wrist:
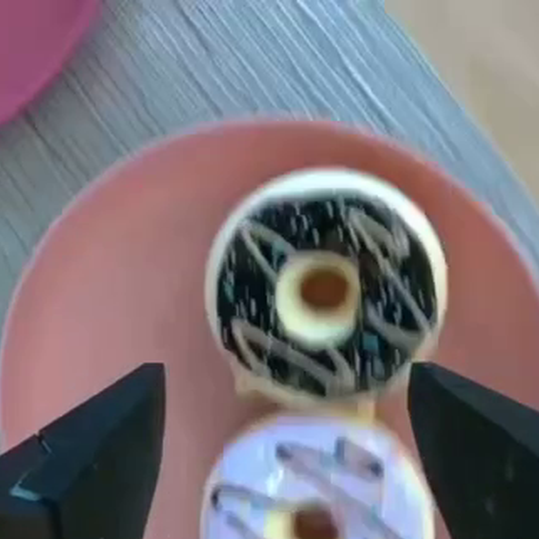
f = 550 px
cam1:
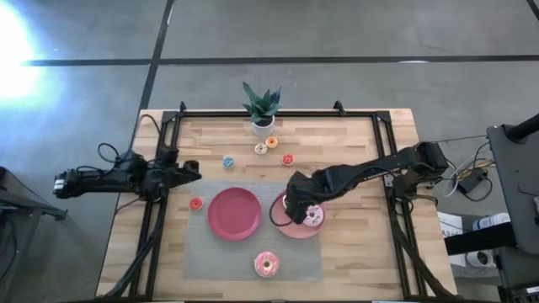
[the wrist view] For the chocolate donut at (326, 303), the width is 77 millimetres.
